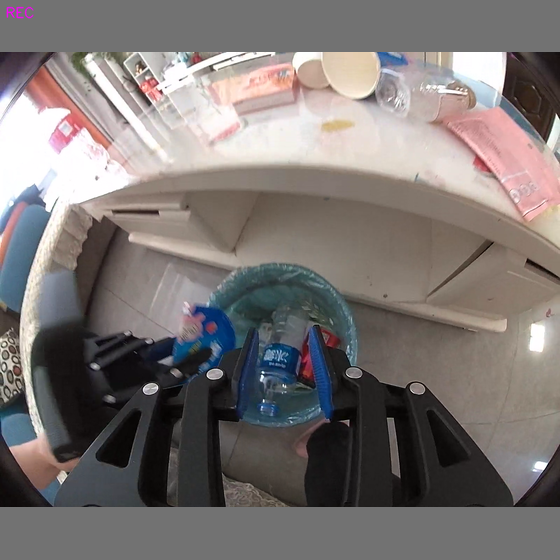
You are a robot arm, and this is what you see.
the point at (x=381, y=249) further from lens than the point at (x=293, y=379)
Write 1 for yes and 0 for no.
1

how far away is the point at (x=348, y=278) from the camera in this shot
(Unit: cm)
47.2 cm

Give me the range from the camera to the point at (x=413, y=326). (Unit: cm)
47.2 cm

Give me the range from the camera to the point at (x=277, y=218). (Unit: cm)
57.9 cm

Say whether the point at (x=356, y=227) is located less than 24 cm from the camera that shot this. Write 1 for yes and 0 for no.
0

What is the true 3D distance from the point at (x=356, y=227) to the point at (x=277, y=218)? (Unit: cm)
21.8 cm

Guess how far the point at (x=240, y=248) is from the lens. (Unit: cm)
57.2 cm

